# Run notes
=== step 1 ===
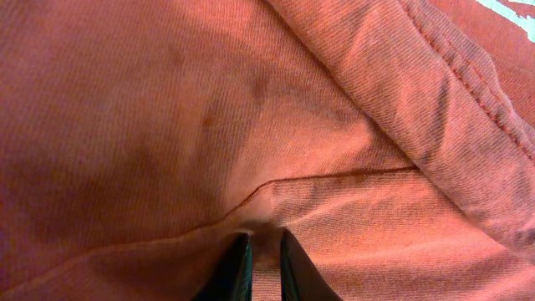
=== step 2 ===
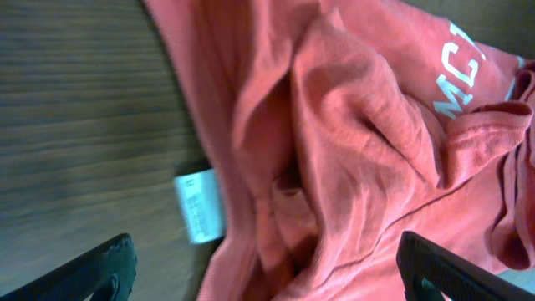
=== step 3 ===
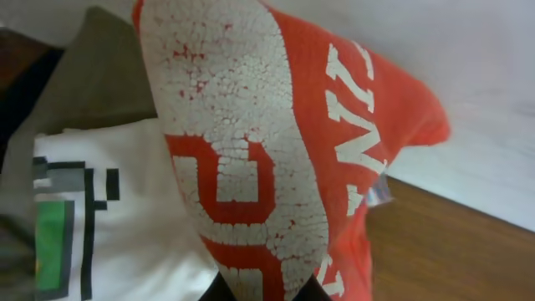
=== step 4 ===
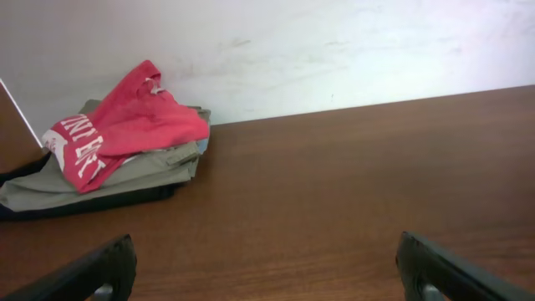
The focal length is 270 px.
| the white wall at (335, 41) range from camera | 55.4cm |
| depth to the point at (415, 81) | 59.6cm |
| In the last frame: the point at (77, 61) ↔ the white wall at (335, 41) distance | 53.4cm |
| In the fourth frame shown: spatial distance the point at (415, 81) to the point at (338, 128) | 22.3cm |
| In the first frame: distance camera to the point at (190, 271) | 8.9cm |
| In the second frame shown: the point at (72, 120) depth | 10.8cm |
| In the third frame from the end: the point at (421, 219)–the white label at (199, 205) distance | 14.6cm |
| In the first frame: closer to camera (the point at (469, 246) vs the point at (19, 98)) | The point at (19, 98) |
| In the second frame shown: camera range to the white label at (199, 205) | 12.9cm |
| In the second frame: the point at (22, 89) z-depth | 10.1cm |
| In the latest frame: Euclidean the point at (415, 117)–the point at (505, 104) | 18.4cm |
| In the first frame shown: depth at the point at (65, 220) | 7.6cm |
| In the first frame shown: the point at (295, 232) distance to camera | 9.8cm |
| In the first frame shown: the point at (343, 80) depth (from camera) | 8.9cm |
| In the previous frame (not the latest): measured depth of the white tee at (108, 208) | 21.3cm |
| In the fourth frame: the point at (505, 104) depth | 53.8cm |
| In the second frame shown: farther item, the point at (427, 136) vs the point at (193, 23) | The point at (427, 136) |
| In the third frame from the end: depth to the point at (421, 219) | 18.1cm |
